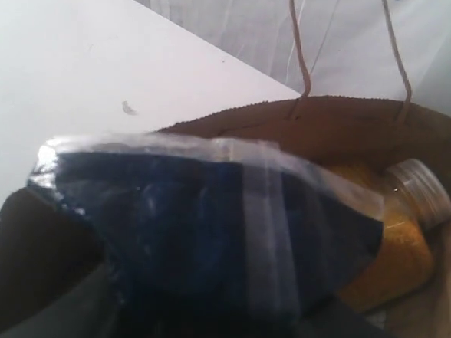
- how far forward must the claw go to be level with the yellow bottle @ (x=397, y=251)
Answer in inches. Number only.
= 2.2
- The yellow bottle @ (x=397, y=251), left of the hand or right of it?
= right
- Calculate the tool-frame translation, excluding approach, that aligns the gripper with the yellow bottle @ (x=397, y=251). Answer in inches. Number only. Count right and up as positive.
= [3.8, -1.4]
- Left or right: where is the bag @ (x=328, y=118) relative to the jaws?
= right
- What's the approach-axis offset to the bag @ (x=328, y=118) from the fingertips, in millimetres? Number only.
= 117
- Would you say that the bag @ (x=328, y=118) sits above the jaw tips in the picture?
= yes
